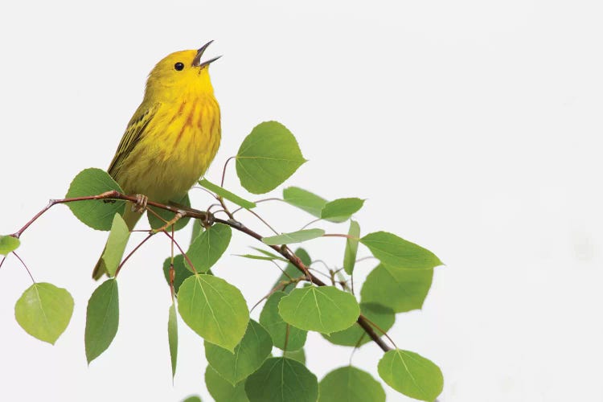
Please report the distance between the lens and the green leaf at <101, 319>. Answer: 43.6 cm.
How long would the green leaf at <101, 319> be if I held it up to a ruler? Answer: That's around 3.6 cm.
